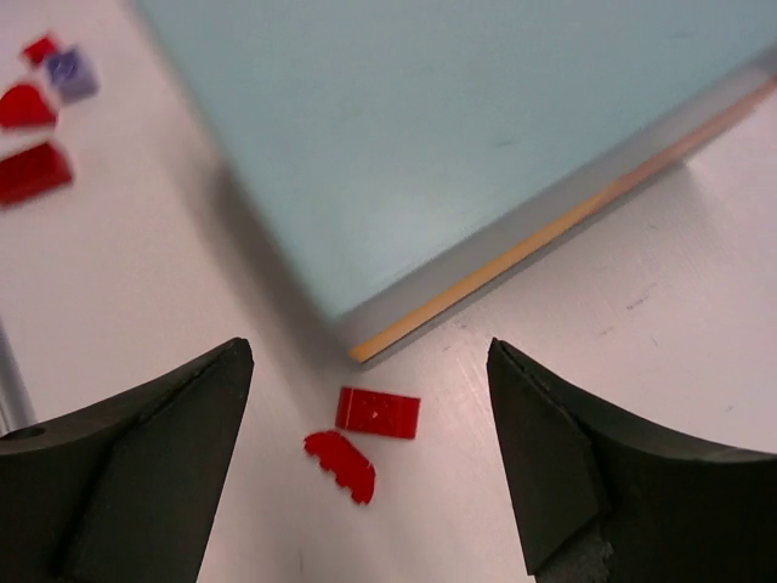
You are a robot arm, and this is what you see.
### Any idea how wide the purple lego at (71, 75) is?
3.5 centimeters

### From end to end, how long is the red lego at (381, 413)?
6.0 centimeters

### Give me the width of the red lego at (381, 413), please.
3.0 centimeters

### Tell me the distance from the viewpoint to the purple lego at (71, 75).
41.3 centimeters

